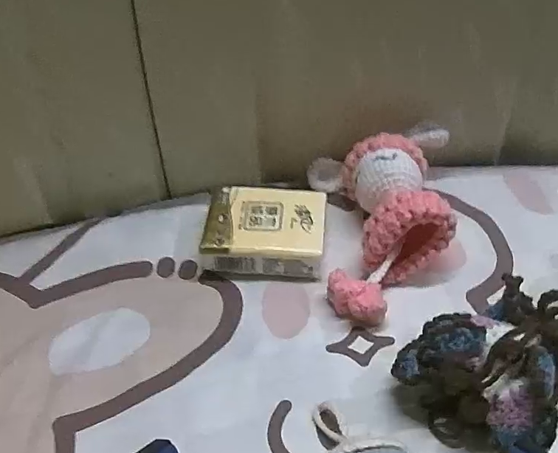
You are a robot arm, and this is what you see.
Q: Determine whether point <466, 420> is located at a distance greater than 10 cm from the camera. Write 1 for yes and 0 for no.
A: 1
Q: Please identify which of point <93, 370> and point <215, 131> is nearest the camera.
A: point <93, 370>
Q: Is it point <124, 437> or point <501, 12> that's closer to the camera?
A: point <124, 437>
